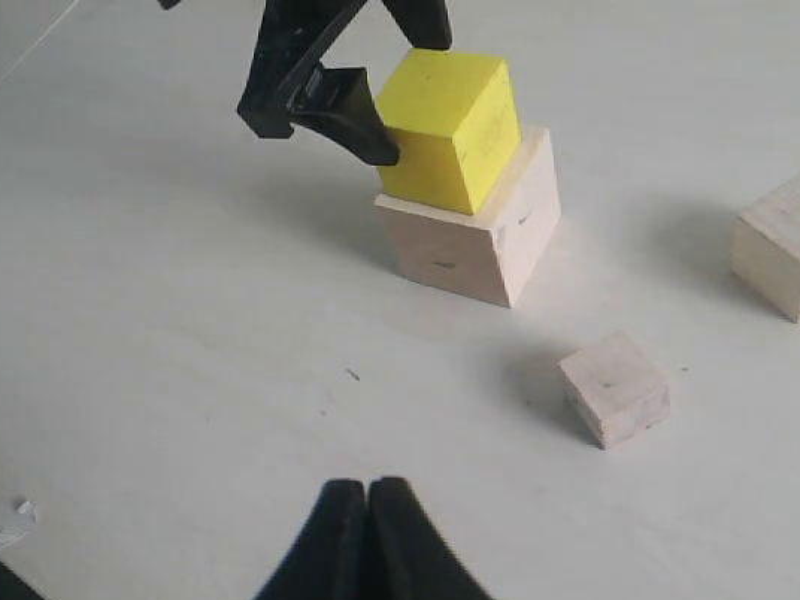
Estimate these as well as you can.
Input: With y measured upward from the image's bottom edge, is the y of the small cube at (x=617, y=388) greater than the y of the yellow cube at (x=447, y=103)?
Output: No.
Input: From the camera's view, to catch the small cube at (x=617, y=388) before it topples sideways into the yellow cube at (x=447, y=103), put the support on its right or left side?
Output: Left.
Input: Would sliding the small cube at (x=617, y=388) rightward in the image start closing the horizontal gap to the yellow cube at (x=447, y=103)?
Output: No.
